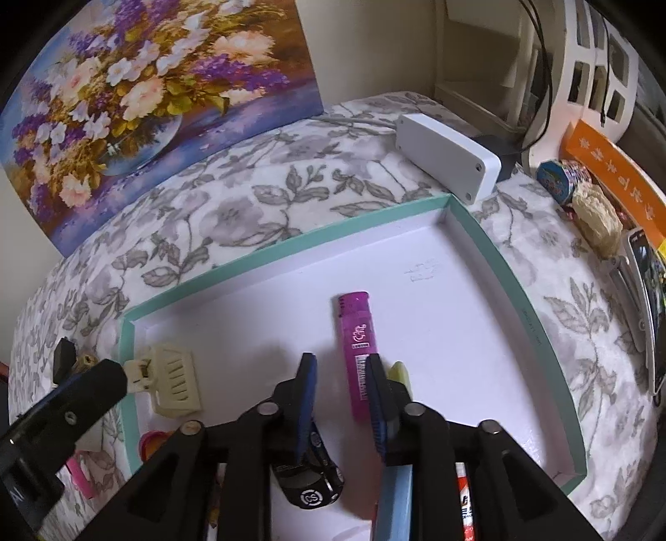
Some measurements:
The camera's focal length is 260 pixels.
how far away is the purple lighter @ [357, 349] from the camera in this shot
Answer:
Depth: 14.3 cm.
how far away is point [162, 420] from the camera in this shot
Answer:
Depth: 14.3 cm.
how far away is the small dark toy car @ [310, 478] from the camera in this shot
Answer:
Depth: 10.4 cm.
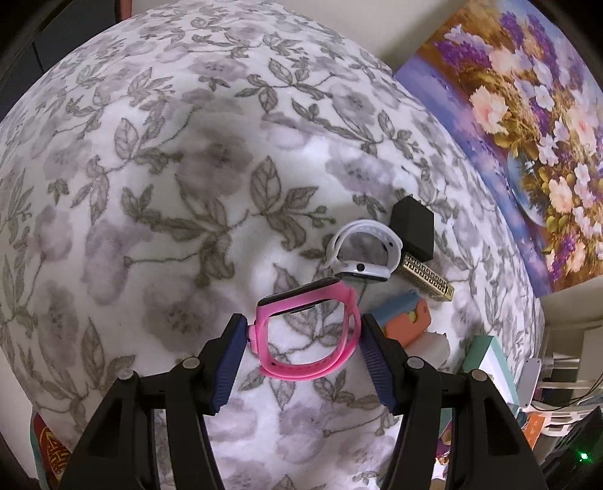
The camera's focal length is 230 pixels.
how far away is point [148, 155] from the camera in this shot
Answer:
Depth: 14.5 cm.
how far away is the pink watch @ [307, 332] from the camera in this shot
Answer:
Depth: 16.2 cm.
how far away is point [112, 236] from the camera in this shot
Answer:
Depth: 12.8 cm.
